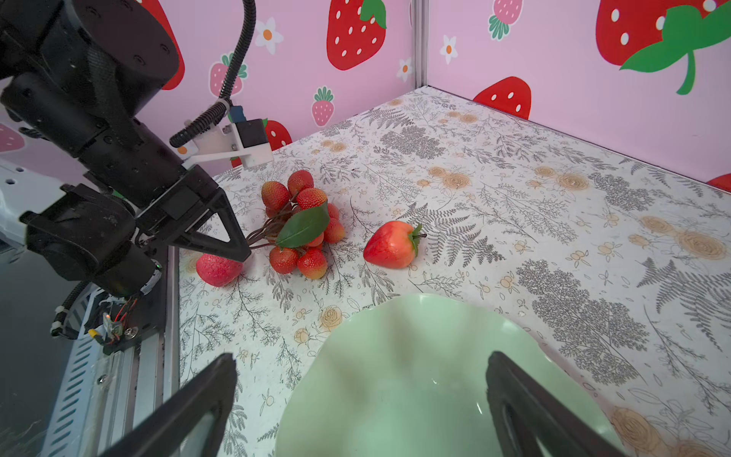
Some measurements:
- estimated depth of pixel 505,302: 29.4 centimeters
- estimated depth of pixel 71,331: 36.2 centimeters
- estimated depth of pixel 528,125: 53.5 centimeters
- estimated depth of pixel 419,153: 53.1 centimeters
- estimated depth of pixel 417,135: 58.4 centimeters
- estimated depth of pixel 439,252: 35.6 centimeters
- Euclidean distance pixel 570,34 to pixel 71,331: 91.6 centimeters
